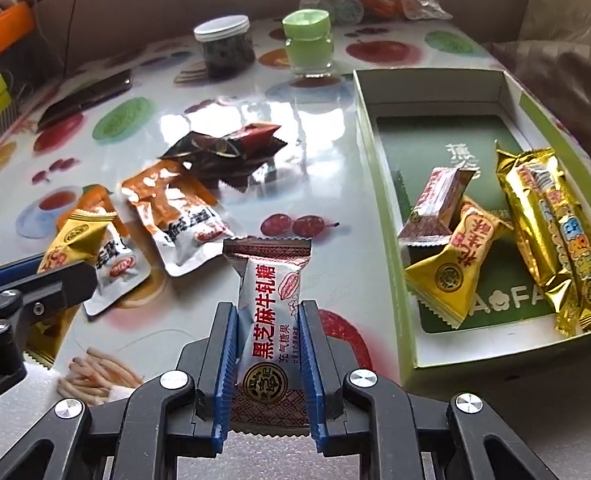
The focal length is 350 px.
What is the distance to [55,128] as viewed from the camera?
385mm

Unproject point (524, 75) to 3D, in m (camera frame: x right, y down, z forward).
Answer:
(0.428, -0.288, 0.484)

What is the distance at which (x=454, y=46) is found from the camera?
0.37 metres

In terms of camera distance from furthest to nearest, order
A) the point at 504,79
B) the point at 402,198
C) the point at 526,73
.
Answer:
the point at 526,73 > the point at 504,79 > the point at 402,198

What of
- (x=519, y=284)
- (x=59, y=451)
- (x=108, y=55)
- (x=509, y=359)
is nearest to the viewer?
(x=59, y=451)

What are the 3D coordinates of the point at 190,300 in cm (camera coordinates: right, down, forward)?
(-6.0, 3.5, 19.4)

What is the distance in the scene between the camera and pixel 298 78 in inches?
13.86

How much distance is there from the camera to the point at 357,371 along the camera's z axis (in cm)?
8.3

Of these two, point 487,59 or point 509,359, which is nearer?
point 509,359

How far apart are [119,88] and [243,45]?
7.44 inches

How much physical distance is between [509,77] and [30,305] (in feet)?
1.20

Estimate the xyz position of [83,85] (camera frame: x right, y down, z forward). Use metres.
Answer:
(-0.368, -0.270, 0.483)

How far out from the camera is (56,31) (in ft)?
1.71

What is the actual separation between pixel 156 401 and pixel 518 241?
195 millimetres

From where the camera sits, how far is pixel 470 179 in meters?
0.20

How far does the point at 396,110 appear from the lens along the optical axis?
28.1 cm

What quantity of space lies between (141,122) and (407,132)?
274mm

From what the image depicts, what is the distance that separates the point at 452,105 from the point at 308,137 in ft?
0.45

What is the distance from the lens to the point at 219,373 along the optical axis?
8.3 centimetres

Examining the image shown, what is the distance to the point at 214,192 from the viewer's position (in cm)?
24.8

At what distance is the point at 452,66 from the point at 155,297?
0.38 m

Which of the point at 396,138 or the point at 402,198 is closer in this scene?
the point at 402,198

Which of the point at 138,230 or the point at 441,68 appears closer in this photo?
the point at 138,230
